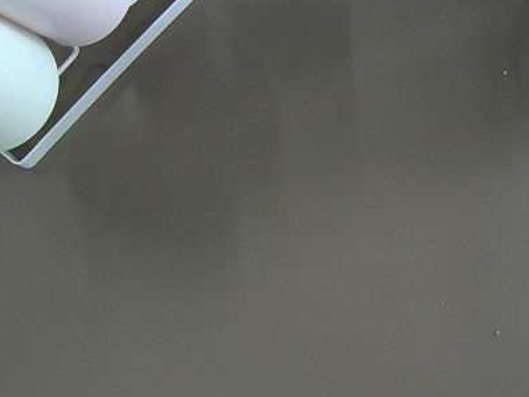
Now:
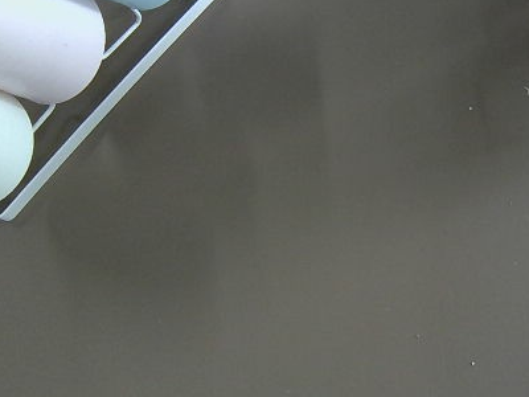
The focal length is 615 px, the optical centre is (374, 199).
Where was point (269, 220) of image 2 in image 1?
[293, 178]
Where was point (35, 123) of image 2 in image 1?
[59, 66]
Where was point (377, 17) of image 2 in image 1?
out of view
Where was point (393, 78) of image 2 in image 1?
[426, 38]
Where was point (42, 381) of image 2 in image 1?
[59, 331]
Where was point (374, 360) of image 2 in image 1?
[396, 325]
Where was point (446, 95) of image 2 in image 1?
[480, 58]
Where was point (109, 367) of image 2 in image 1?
[126, 320]
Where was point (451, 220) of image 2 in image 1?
[480, 186]
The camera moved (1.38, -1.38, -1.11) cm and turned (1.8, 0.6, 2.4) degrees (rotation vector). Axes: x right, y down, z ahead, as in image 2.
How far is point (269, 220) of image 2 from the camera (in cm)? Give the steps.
Same point in image 1: (293, 178)
Lens distortion: small
Without the rotation = (293, 178) rotated by (-1.8, -0.6, -2.4) degrees = (286, 201)
Parallax in y = 201 - 220 = -19 px
Pixels from centre = 201 - 199 = 2 px
Depth = (focal length × move down - pixels from centre × move ahead) / parallax = (615 × (-1.38) - 2 × (-1.11)) / (-19) = (-848.7 - (-2.22)) / (-19) = -846.48 / (-19) = 44.6 cm
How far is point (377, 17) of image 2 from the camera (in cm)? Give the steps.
Same point in image 1: out of view, so can't triangulate
Depth ≈ 46.9 cm
